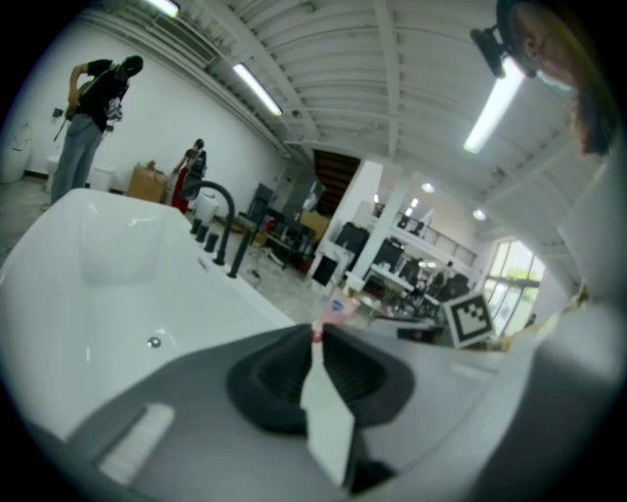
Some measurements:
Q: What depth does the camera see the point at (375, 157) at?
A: around 2.39 m
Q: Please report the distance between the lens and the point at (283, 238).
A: around 2.81 m
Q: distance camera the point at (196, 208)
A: around 2.61 m
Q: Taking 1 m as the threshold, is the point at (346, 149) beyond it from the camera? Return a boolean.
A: true
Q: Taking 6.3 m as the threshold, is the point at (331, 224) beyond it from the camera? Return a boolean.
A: false
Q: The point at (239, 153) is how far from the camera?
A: around 2.98 m
